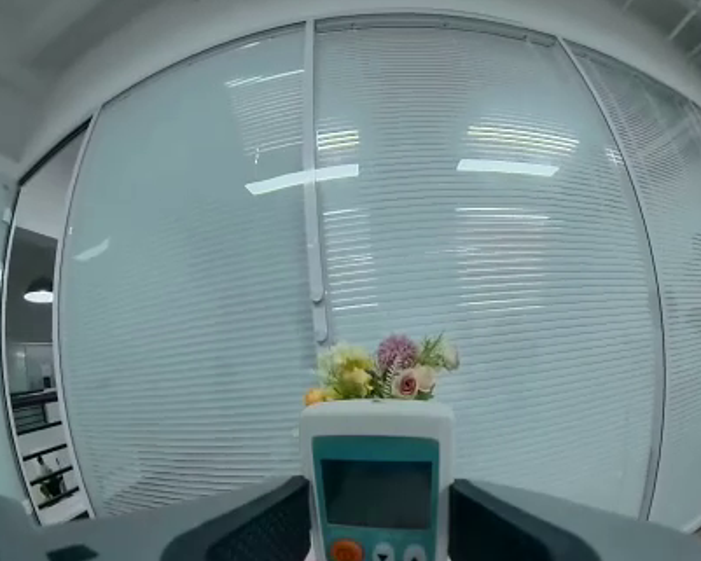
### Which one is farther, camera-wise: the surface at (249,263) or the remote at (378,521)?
The surface at (249,263)

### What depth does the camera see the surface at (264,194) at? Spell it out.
Seventy-four centimetres

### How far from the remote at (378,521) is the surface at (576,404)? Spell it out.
Seventy-six centimetres

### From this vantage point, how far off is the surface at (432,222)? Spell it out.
Sixty-seven centimetres

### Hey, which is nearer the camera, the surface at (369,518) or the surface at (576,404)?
The surface at (369,518)

